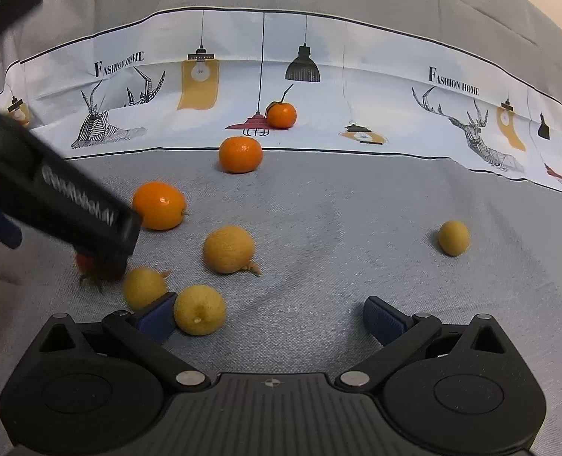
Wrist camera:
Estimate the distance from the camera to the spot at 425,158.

About 0.305 m.

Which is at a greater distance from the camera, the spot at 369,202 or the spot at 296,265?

The spot at 369,202.

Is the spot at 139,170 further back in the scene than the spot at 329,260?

Yes.

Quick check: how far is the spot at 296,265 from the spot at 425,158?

About 0.242 m.

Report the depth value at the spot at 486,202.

About 0.242 m.

